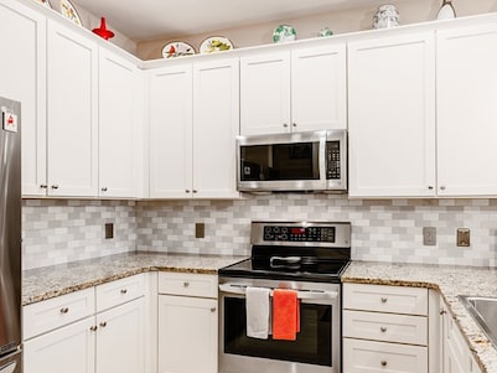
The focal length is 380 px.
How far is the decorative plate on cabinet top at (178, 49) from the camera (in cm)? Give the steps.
Edges: (161, 53), (194, 49)
Real size: about 26.7 cm
Size in the image = sqrt((194 - 161)^2 + (53 - 49)^2) = 33 px
Distance from the camera = focal length * real size / size in the image = 380 * 26.7 / 33 = 307.5 cm
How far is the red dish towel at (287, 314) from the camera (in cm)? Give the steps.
Edges: (285, 288), (285, 341)
Real size: about 29.5 cm
Size in the image = 341 - 288 = 53 px
Distance from the camera = focal length * real size / size in the image = 380 * 29.5 / 53 = 211.5 cm
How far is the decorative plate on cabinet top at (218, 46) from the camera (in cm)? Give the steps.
Edges: (199, 47), (232, 42)
Real size: about 24.9 cm
Size in the image = sqrt((232 - 199)^2 + (47 - 42)^2) = 33 px
Distance from the camera = focal length * real size / size in the image = 380 * 24.9 / 33 = 286.7 cm
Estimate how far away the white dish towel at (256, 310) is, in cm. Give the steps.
Edges: (258, 287), (257, 338)
Real size: about 30.1 cm
Size in the image = sqrt((258 - 257)^2 + (338 - 287)^2) = 51 px
Distance from the camera = focal length * real size / size in the image = 380 * 30.1 / 51 = 224.3 cm
